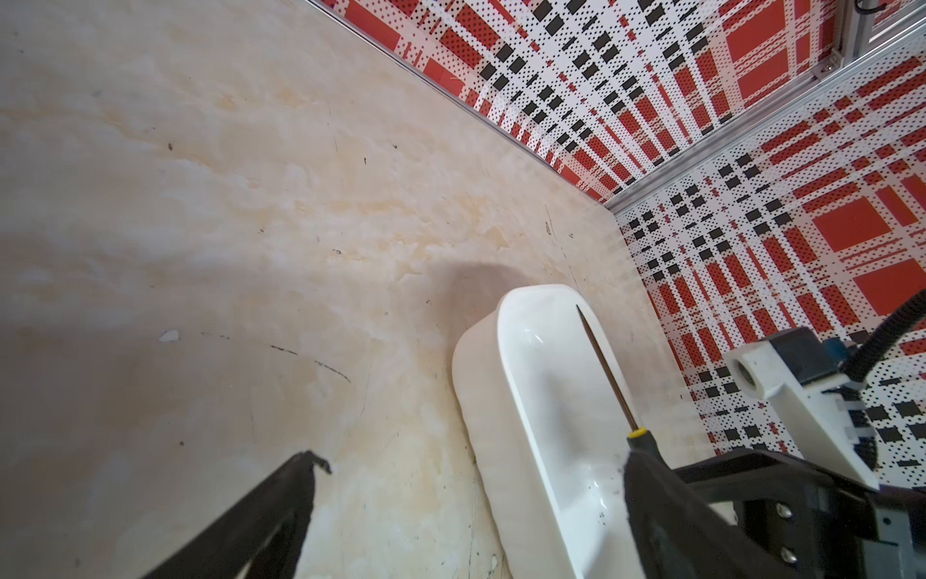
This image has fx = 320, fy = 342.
How far does the hand need to go straight ahead to be even with the screwdriver near (641, 441)?
(A) 6.7cm (B) 4.7cm (C) 3.4cm (D) 9.4cm
Answer: (D)
what's the side-to-side gap from the fingers to the screwdriver near (641, 441)
(A) 12.6cm to the left (B) 12.6cm to the right
Answer: (B)
